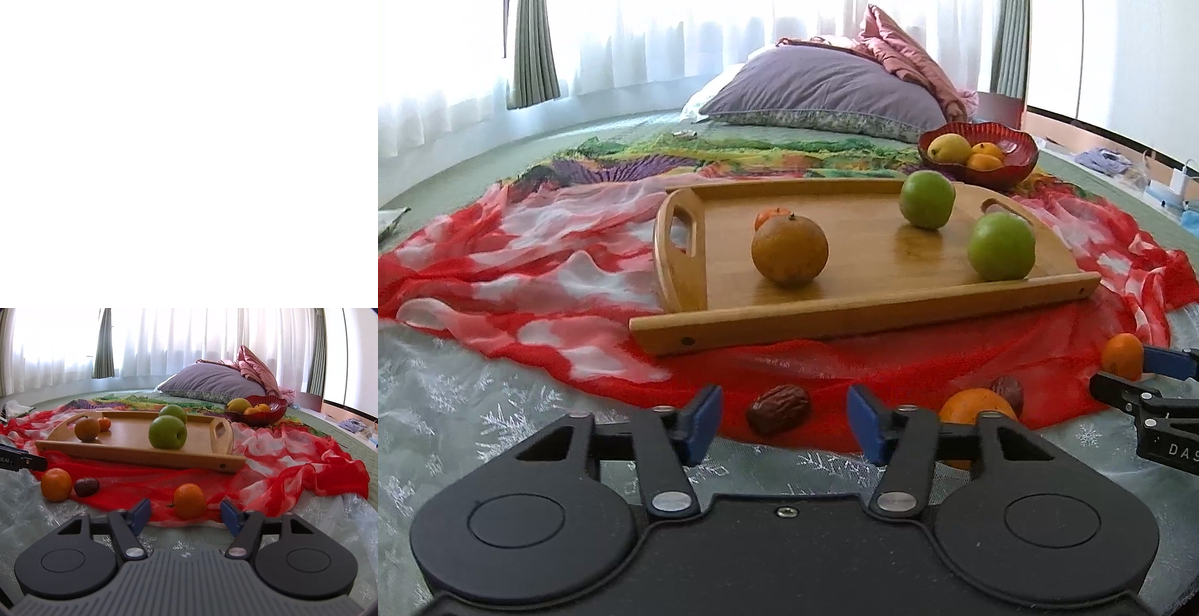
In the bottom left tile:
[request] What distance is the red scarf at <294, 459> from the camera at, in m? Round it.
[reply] approximately 0.28 m
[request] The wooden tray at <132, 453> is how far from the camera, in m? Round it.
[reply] approximately 0.23 m
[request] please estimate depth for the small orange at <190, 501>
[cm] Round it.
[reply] approximately 15 cm
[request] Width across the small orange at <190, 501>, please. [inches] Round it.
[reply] approximately 1 in
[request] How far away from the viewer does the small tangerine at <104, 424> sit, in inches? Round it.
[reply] approximately 13 in
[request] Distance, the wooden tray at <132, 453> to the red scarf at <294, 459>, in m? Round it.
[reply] approximately 0.28 m
